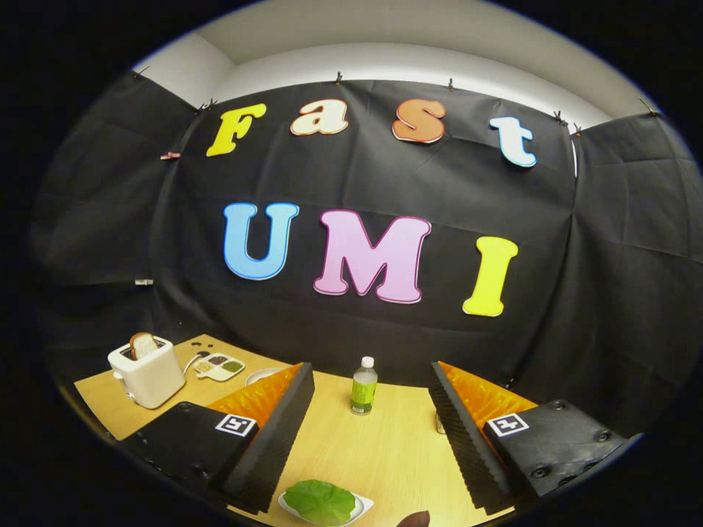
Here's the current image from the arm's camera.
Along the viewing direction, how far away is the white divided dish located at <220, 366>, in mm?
696mm.

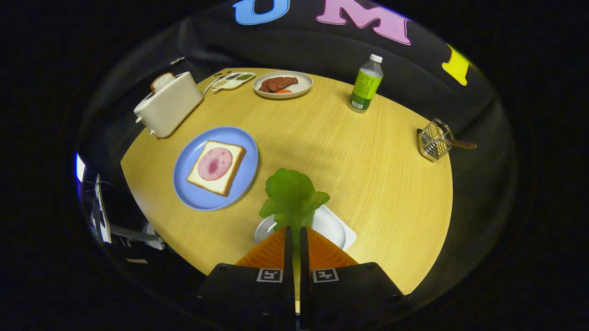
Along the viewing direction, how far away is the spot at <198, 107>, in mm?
421mm.

